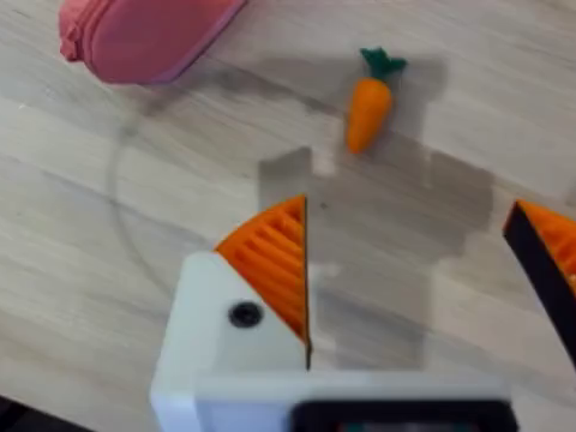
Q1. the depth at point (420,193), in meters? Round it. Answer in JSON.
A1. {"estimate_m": 0.35}

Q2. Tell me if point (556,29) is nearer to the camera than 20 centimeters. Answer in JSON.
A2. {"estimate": false}

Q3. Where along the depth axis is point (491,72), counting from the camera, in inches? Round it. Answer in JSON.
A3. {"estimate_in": 13}

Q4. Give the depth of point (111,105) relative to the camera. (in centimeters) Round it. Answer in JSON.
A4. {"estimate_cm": 37}

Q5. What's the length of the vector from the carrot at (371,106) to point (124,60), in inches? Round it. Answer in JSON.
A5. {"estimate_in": 7}

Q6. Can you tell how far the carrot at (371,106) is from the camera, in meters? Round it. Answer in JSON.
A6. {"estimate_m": 0.32}

